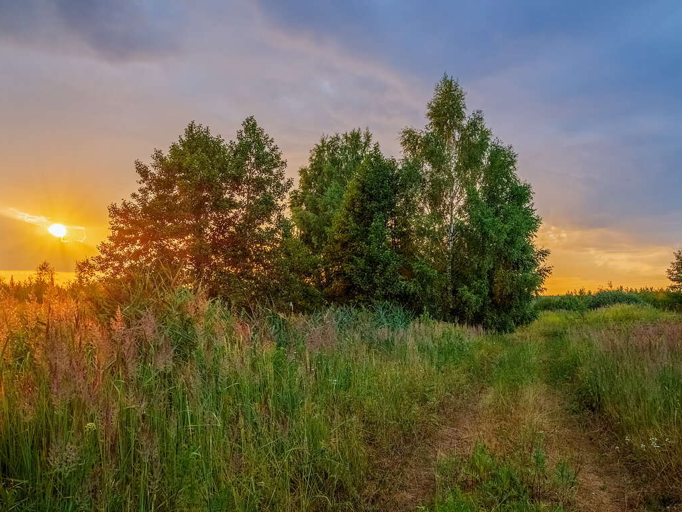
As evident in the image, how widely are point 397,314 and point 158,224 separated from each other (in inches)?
536

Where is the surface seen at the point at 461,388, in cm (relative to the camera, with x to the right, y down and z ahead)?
(248, 271, 777)

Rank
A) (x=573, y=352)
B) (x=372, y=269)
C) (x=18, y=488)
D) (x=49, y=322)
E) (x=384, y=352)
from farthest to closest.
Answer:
(x=372, y=269) → (x=573, y=352) → (x=384, y=352) → (x=49, y=322) → (x=18, y=488)

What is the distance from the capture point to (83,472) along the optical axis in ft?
9.02

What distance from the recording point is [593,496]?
3929mm

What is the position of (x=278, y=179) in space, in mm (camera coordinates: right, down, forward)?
(-3798, -4707, 22850)

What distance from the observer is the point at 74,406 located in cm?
285

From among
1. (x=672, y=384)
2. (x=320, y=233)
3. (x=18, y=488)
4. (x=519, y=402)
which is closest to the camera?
(x=18, y=488)

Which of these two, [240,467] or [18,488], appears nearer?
[18,488]

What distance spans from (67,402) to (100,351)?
53cm

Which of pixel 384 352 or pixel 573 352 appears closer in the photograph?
pixel 384 352

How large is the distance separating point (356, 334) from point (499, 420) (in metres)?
3.29

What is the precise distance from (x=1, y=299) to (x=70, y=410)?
219cm

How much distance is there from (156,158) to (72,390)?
21264 millimetres

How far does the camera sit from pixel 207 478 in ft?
10.7

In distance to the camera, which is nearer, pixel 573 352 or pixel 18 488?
pixel 18 488

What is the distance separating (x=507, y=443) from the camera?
16.2 feet

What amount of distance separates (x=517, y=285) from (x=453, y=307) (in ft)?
13.2

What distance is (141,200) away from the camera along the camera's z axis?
20.7 m

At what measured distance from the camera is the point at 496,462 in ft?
14.0

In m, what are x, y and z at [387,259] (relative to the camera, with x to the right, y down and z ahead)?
(2.37, 0.18, 19.15)

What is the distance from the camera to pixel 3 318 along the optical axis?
3748 millimetres

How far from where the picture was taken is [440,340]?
11383mm
